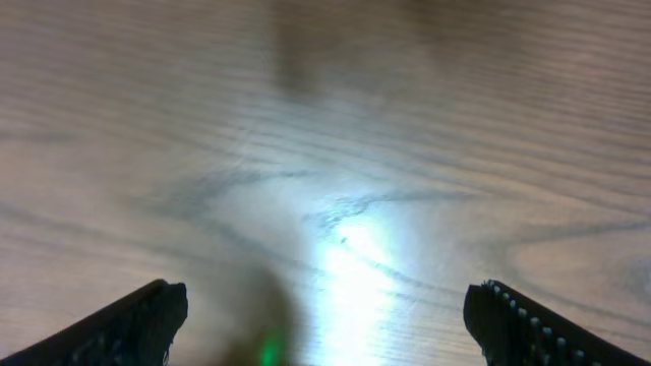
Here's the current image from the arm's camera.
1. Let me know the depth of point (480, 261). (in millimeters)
219 mm
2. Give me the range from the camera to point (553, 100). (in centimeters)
17.8 cm
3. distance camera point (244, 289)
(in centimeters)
23.6 cm
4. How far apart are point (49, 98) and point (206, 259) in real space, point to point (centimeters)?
13.5 cm
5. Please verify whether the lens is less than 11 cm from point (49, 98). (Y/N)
N
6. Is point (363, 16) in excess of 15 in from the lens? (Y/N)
N
